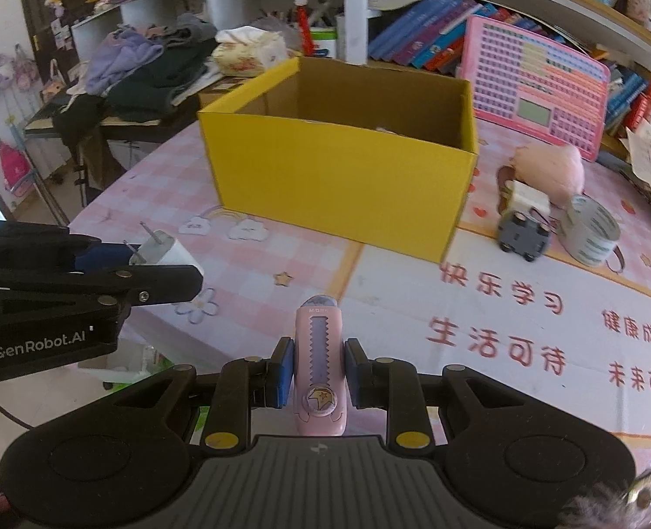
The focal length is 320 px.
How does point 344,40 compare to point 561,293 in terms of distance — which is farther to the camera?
point 344,40

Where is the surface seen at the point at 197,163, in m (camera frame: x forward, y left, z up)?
(0.416, 0.178, 0.142)

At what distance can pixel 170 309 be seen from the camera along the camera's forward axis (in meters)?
0.261

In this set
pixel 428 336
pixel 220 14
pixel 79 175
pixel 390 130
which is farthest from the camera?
pixel 79 175

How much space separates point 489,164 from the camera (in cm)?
41.6

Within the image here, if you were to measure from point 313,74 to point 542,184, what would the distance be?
0.341m

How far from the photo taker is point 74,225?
0.342 metres

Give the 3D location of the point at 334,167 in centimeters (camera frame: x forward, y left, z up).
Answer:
(25.4, -0.8, 7.8)

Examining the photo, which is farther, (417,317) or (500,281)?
(500,281)

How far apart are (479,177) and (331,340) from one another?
0.357m

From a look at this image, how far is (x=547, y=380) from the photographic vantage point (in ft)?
0.696

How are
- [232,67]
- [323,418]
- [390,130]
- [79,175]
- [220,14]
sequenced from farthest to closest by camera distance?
[79,175]
[220,14]
[232,67]
[390,130]
[323,418]

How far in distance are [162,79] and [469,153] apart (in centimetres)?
60.0

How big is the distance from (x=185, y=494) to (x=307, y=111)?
1.585ft

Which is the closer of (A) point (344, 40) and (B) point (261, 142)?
(B) point (261, 142)

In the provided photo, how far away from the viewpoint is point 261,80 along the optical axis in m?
0.324

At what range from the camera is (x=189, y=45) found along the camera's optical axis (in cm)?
54.4

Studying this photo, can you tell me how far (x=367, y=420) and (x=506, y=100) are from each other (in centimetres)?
59.7

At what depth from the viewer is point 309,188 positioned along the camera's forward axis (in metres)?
0.281

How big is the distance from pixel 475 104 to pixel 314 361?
0.591 m

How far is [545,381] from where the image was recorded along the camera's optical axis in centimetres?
21.1

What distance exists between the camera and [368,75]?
1.224 ft

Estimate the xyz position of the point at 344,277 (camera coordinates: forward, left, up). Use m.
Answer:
(0.284, -0.016, -0.012)
